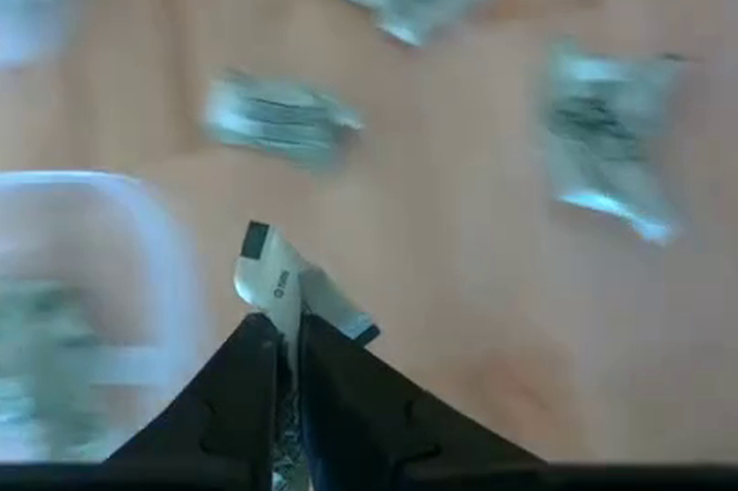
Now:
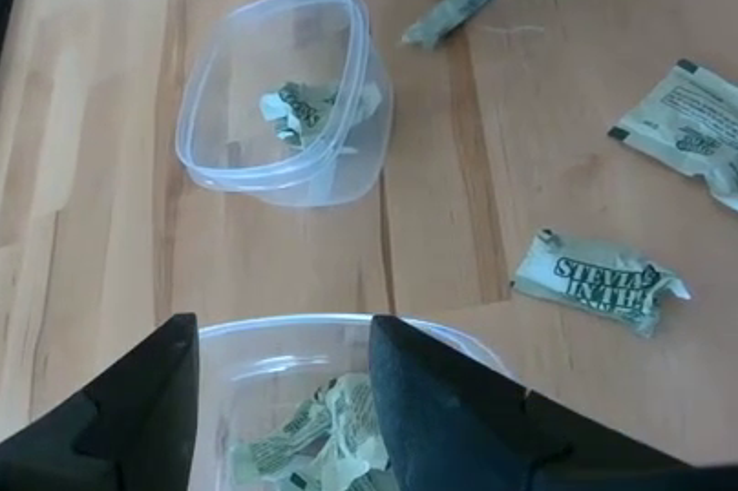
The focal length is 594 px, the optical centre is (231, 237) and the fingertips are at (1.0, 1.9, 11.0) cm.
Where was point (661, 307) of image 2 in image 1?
[336, 140]
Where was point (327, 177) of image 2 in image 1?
[13, 25]
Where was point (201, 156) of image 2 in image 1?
out of view
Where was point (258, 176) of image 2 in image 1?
out of view
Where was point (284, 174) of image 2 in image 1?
out of view
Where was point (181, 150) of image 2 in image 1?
out of view
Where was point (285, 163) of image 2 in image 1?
out of view
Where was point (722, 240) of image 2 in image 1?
[385, 66]
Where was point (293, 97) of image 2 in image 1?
out of view
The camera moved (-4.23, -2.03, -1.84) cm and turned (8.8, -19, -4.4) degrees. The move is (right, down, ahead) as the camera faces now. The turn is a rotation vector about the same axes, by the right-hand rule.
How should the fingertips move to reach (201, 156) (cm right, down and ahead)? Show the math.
Same point in image 1: out of view, so can't triangulate
Estimated depth ≈ 26.3 cm
Right of the camera = (x − centre x) × depth / focal length = (201 − 231) × 26.3 / 594 = -1.3 cm
Down from the camera = (y − centre y) × depth / focal length = (156 − 237) × 26.3 / 594 = -3.6 cm
From the fingertips = (right, down, depth) − fingertips = (-1.3, -3.6, 26.3) − (1.0, 1.9, 11.0) = (-2.3, -5.5, 15.3) cm
If I closed now, would that point be between the fingertips? no
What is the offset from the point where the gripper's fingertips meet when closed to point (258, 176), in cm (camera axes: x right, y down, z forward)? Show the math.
Same point in image 1: out of view, so can't triangulate
Estimated depth ≈ 22.7 cm
Right of the camera = (x − centre x) × depth / focal length = (258 − 231) × 22.7 / 594 = 1.0 cm
Down from the camera = (y − centre y) × depth / focal length = (176 − 237) × 22.7 / 594 = -2.3 cm
From the fingertips = (right, down, depth) − fingertips = (1.0, -2.3, 22.7) − (1.0, 1.9, 11.0) = (0.0, -4.2, 11.7) cm
If I closed now, would that point be between the fingertips? no
